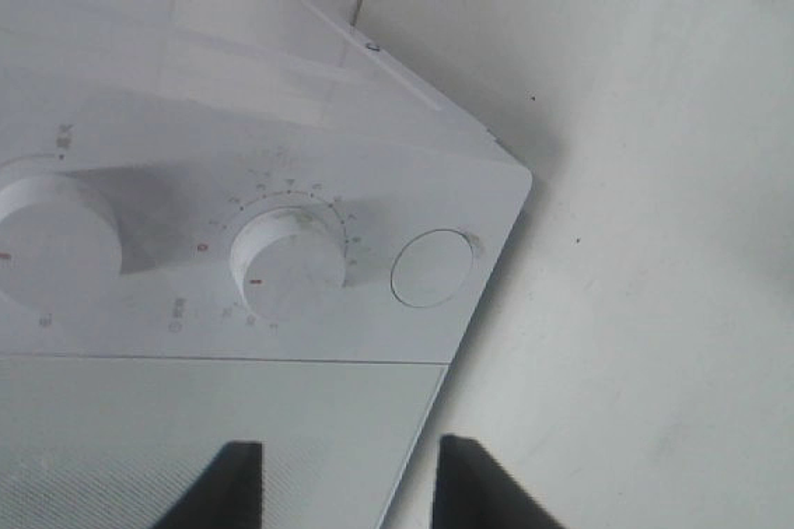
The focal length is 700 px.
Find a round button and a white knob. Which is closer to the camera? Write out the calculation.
Round button: pixel (432, 269), depth ≈ 27.2 cm
White knob: pixel (287, 262), depth ≈ 22.8 cm
Compare the depths: 22.8 < 27.2
Answer: white knob
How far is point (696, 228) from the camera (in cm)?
22.3
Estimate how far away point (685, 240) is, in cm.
22.6
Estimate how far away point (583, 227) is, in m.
0.265
